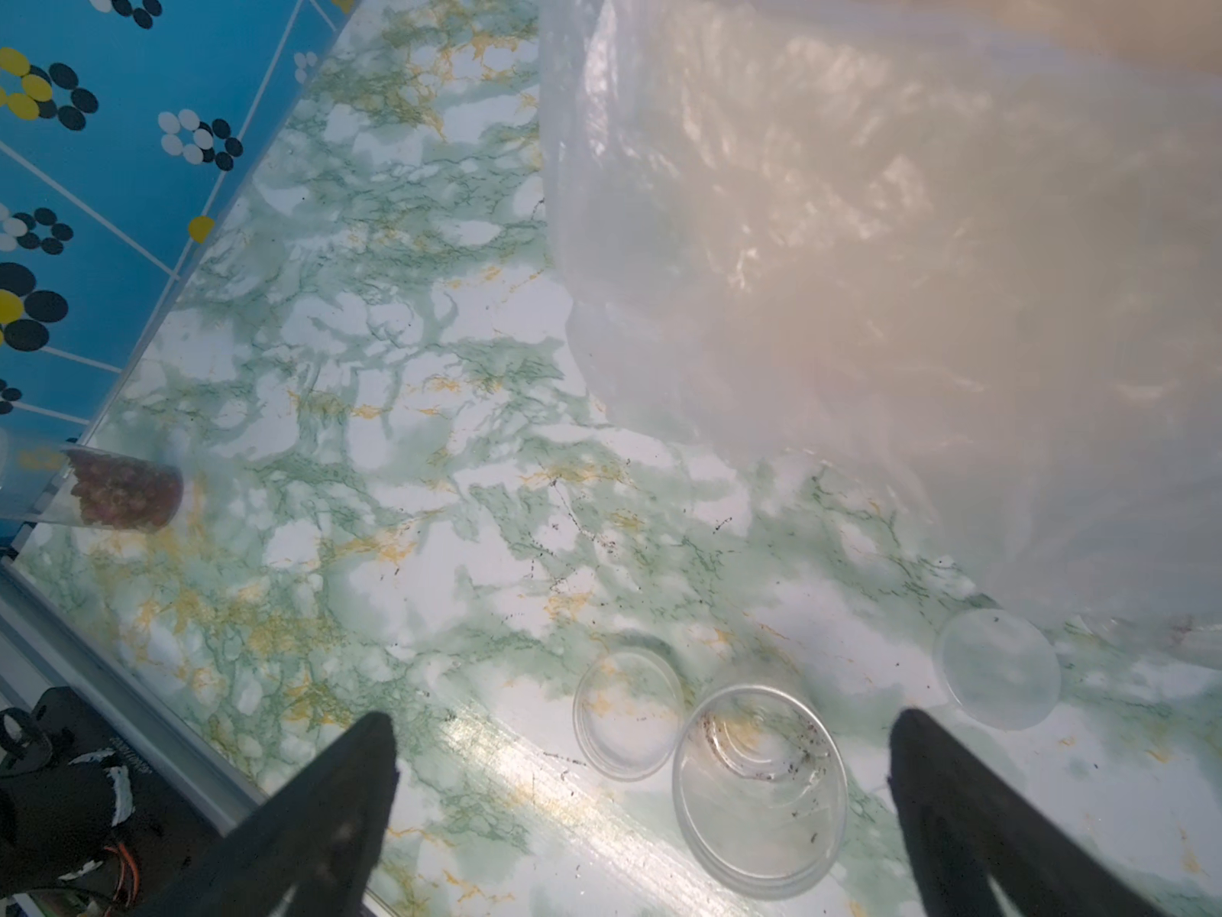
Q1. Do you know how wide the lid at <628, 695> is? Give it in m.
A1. 0.066

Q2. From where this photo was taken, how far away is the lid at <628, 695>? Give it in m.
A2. 0.310

